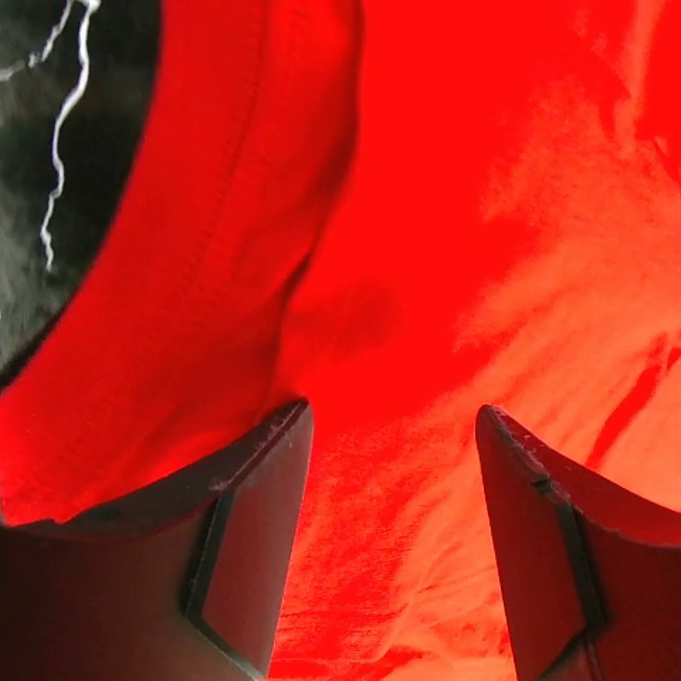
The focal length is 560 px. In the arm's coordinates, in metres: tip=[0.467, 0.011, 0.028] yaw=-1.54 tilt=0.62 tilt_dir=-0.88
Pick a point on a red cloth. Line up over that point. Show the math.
Red cloth: pixel (405, 213)
Where the gripper would land: (365, 391)
Gap right in the picture ≈ 0.012 m
Gap up in the picture ≈ 0.051 m
Picture right, in the arm's axes = (cos(yaw), sin(yaw)) = (cos(-1.54), sin(-1.54)) = (0.031, -1.000)
Picture up, in the arm's axes = (-sin(yaw), cos(yaw)) = (1.000, 0.031)
Move = gap right · picture right + gap up · picture up = 0.012 · (0.031, -1.000) + 0.051 · (1.000, 0.031) = (0.051, -0.010) m
Goal = tip + move = (0.467, 0.011) + (0.051, -0.010) = (0.518, 0.001) m
Distance to move = √(0.051² + (-0.010)²) = 0.052 m
Already lined up (within 0.02 m)? 0.052 ≥ 0.02, so no
